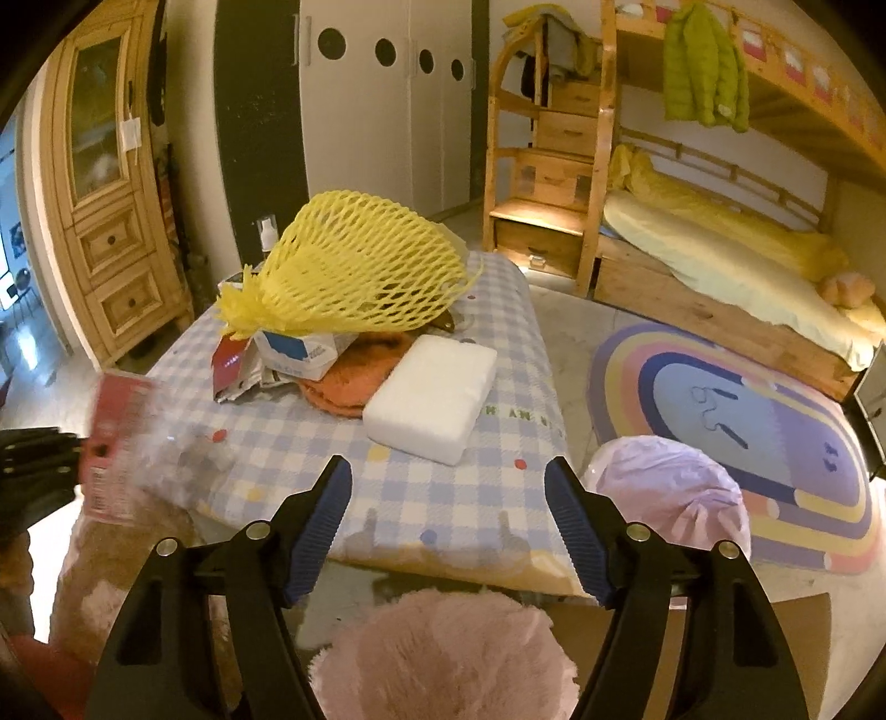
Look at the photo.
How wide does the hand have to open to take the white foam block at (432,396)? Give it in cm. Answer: 6.9cm
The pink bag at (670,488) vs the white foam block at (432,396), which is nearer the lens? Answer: The white foam block
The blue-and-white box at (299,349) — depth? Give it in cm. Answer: 22.3cm
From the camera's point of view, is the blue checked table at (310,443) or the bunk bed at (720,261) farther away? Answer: The bunk bed
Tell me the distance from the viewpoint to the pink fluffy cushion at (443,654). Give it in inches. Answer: 4.3in
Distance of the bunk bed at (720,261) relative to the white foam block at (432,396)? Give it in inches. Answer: 51.0in
